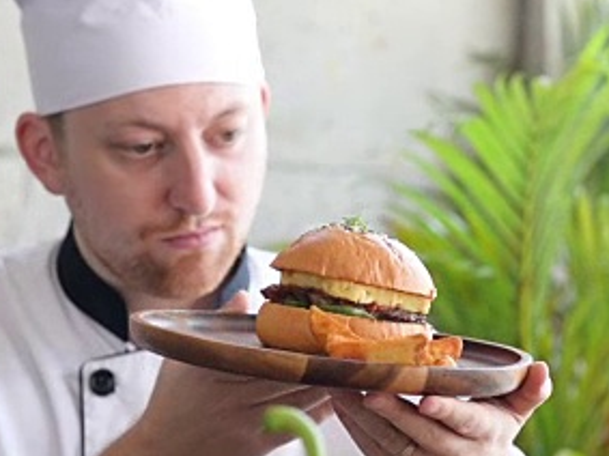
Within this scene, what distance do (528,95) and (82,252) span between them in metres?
2.34

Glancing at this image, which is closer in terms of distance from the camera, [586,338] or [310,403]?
[310,403]

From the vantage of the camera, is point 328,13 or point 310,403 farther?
point 328,13

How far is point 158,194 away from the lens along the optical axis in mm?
2798

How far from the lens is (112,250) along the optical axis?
286 cm

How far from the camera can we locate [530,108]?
444cm

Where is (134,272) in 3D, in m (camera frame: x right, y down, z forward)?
(-0.23, 0.06, 2.85)

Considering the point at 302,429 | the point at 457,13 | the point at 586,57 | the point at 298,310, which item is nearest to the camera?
the point at 302,429

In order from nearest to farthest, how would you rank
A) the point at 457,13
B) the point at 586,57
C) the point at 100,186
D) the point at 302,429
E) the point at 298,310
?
the point at 302,429, the point at 298,310, the point at 100,186, the point at 586,57, the point at 457,13

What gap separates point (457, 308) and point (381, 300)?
222cm

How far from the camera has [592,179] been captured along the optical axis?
4632 mm

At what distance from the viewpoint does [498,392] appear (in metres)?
2.09

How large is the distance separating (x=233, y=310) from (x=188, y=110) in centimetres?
43

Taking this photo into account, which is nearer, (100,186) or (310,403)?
(310,403)

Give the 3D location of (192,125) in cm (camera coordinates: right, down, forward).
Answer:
(-15, -14, 279)

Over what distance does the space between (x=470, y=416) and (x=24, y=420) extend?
93 centimetres

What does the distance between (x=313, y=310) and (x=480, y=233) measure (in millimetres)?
2271

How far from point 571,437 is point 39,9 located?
1.95 m

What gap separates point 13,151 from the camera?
14.4ft

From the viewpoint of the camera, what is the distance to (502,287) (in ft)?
14.6

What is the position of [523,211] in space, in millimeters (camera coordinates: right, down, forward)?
(471, -35, 4401)

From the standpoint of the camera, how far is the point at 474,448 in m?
2.19

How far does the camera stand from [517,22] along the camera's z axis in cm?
512
